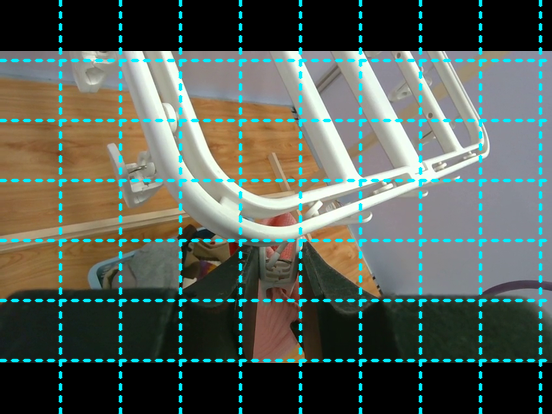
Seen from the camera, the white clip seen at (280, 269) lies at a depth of 5.2 inches.
